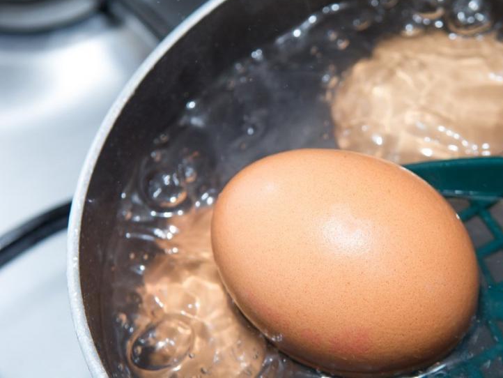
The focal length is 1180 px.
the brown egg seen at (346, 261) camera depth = 0.23 metres
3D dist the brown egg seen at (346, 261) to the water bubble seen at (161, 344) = 0.06 metres
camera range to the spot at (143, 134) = 0.28 metres
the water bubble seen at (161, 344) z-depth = 0.26 metres
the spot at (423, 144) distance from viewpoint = 0.29 metres
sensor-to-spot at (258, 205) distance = 0.24 metres
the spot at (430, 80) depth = 0.30 metres
